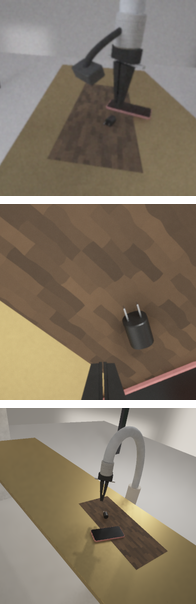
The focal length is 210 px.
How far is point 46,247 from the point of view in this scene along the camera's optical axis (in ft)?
0.590

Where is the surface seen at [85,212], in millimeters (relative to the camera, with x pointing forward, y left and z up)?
(168, 10, 72)

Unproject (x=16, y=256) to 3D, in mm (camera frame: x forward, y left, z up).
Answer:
(183, 72, 41)

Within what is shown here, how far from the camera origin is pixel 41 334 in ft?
0.739

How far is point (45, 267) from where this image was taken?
0.189 metres

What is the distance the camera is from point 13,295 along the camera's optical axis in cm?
20.1

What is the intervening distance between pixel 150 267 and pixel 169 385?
0.154 meters

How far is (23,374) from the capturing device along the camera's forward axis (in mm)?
253

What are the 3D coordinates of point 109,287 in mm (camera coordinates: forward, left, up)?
(200, -11, 14)

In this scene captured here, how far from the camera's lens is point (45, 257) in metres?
0.184

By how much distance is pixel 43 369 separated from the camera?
0.250m

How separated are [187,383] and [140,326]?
0.123 m

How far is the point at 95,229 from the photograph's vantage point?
0.174 m

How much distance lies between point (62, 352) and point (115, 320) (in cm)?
7.3

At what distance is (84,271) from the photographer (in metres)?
0.191
